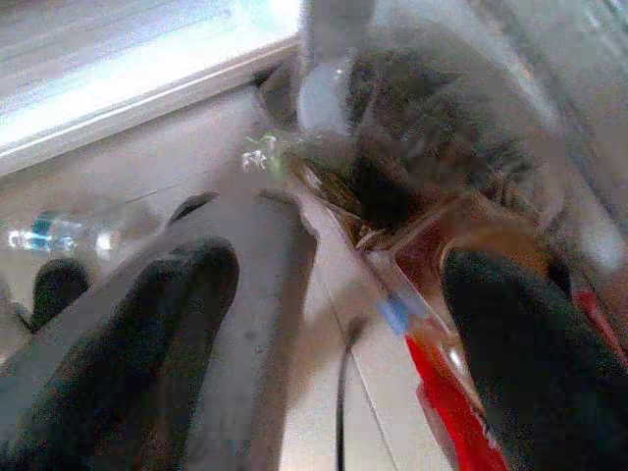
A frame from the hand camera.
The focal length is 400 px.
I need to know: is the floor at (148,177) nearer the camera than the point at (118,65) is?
No.
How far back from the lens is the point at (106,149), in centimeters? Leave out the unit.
55.5
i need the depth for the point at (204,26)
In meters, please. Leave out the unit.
0.469
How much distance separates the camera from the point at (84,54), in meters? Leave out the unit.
0.450
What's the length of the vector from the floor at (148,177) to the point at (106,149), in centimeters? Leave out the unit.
6.8
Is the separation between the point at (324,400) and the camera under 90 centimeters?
Yes.
